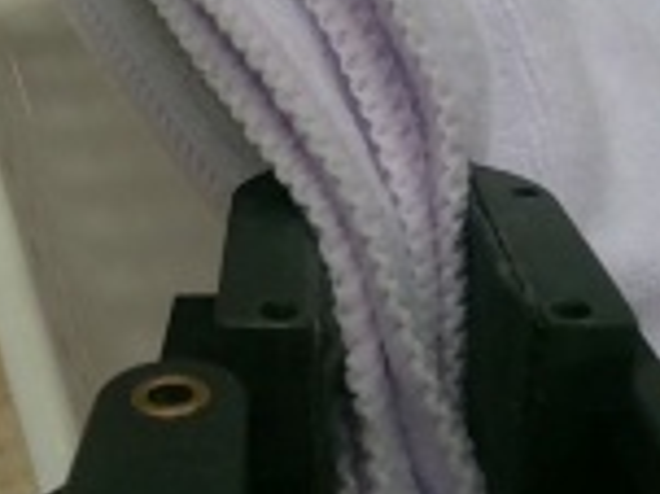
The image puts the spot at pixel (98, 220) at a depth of 8.1 in.
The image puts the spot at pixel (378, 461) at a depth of 3.5 in.
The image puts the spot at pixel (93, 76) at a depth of 8.8 in.
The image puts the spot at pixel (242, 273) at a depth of 3.3 in.
